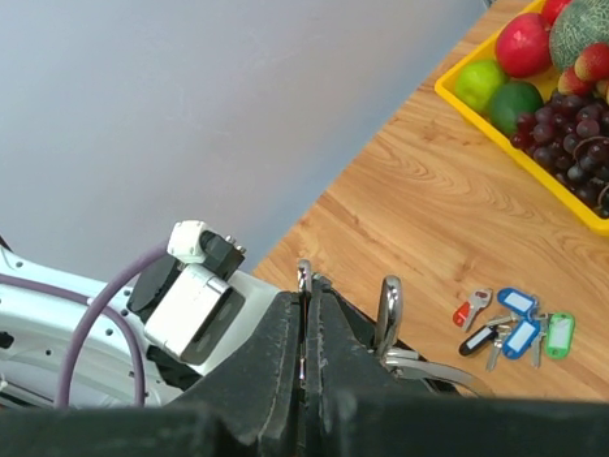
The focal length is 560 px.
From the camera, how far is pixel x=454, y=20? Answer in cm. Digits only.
96.6
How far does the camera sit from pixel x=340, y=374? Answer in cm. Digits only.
8.7
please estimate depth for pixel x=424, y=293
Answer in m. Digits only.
0.681
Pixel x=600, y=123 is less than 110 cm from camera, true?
Yes.
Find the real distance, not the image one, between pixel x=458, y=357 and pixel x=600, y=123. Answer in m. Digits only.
0.280
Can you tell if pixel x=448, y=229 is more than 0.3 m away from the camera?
Yes.
